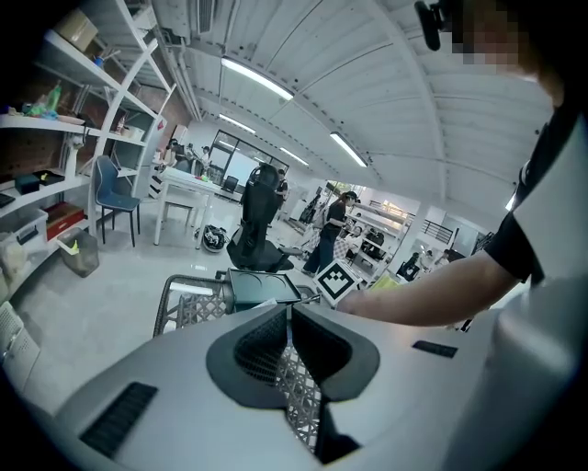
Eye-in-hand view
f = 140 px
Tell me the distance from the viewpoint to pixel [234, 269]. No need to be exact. 18 in
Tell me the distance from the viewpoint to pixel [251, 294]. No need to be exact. 15 in
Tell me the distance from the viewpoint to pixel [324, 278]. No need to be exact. 10 in
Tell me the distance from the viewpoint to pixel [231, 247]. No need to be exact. 44 in
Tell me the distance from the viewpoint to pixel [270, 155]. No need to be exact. 192 in
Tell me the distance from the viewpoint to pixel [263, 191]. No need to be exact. 36 in
